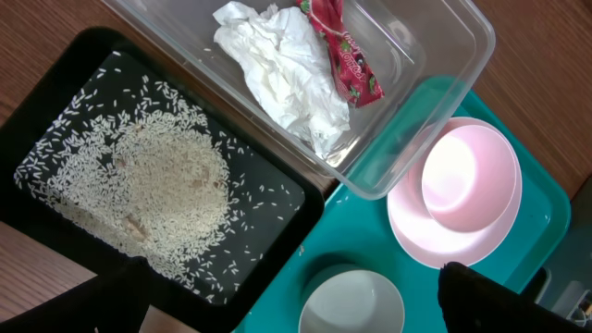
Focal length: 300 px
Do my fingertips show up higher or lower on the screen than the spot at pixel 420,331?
Higher

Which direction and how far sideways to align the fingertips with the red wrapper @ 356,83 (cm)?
Right by 5.7 cm

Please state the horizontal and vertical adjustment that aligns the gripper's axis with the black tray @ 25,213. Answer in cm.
Left by 26.0 cm / down by 9.2 cm

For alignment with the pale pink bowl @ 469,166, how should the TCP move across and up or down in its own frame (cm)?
Right by 21.8 cm / down by 9.4 cm

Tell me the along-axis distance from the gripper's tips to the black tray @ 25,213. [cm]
16.4 cm

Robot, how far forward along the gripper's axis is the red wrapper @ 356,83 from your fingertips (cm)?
22.4 cm

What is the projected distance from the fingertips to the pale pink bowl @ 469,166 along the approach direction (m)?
0.270 m

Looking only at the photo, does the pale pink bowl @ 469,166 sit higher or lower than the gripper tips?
Higher

